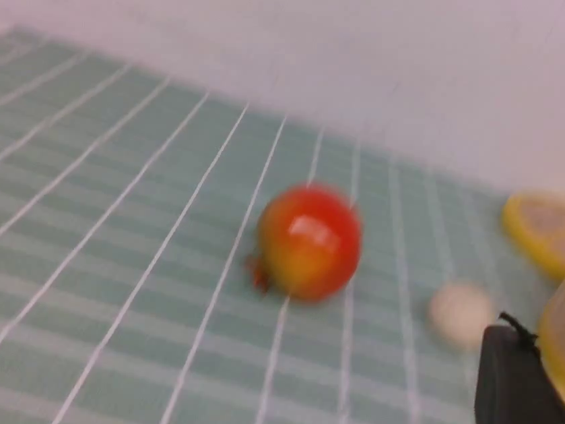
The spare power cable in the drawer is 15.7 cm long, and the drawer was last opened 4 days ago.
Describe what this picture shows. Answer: A blurry view of a red and yellow fruit and a small pale round object on a green surface with white stripes, with yellow objects and a dark gripper part at the right edge.
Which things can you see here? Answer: A round red and yellow fruit, a small pale round object, some yellow objects at the right edge, a dark gripper part and a green striped surface.
How far do you reckon the point at (200, 127) is from the spot at (462, 313)? Answer: 35.8 cm.
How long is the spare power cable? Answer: The spare power cable is 15.7 cm long.
What is the depth value of the spot at (462, 313)? Answer: 44.8 cm.
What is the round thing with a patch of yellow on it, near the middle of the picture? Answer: A red fruit, possibly an apple
